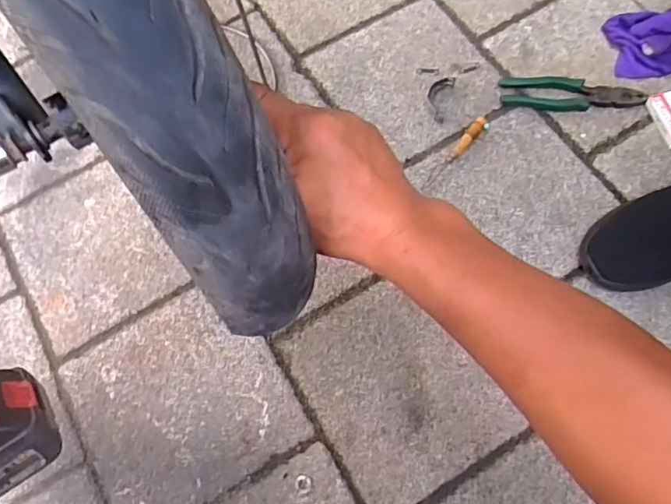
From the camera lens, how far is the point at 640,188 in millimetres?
700

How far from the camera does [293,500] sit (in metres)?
0.601

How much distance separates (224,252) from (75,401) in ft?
1.776

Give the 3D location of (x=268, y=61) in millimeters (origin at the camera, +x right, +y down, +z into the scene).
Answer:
(-104, -292, 811)

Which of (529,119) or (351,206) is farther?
(529,119)

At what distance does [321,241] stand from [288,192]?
0.299ft

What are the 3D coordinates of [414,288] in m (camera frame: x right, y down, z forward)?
(0.046, 0.021, 0.308)

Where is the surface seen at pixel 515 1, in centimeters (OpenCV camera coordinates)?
(28.1, -39.1, 82.2)

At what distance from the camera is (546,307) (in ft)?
0.903

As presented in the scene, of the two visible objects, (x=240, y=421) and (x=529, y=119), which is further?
(x=529, y=119)

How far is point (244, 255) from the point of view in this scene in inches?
9.10

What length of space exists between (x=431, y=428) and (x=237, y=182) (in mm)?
501

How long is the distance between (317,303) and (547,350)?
1.433ft

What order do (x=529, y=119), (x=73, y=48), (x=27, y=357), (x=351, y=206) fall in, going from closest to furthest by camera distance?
(x=73, y=48)
(x=351, y=206)
(x=27, y=357)
(x=529, y=119)

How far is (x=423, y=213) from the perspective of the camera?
1.070 feet

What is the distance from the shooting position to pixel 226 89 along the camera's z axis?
197mm

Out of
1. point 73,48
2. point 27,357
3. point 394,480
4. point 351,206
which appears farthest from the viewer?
point 27,357

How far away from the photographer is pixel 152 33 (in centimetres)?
17.7

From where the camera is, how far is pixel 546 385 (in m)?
0.270

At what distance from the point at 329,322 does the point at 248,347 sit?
10.6 cm

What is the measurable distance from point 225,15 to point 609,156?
2.037 feet

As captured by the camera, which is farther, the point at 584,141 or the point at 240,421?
the point at 584,141

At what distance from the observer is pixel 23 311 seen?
704mm
